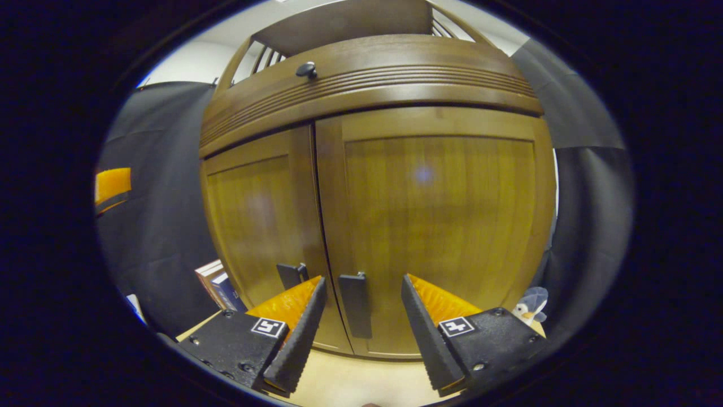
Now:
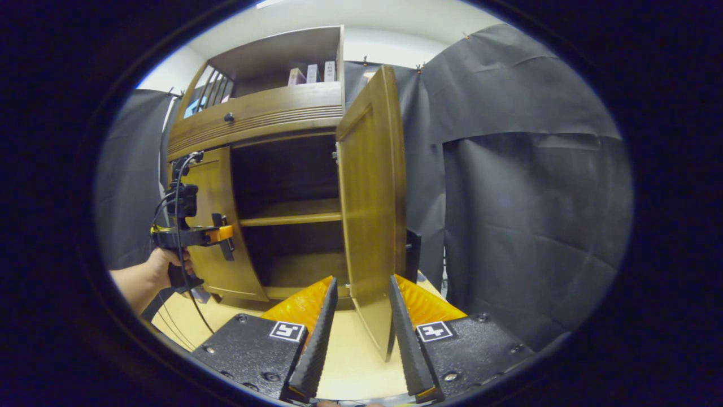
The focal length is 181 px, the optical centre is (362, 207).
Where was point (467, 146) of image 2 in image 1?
[588, 156]
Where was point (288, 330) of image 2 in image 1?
on the gripper
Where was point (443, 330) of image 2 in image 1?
on the gripper
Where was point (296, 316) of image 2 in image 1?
on the gripper
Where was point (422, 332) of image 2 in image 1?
on the gripper
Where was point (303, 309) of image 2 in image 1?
on the gripper
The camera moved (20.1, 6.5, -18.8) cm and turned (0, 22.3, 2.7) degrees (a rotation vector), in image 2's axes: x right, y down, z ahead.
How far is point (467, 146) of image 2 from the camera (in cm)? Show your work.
In image 1: (588, 156)
Lens distortion: too large to triangulate
Depth by eye ≈ 65.6 cm
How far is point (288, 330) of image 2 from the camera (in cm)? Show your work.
In image 1: it moves with the camera, so can't triangulate
Depth by eye ≈ 6.0 cm
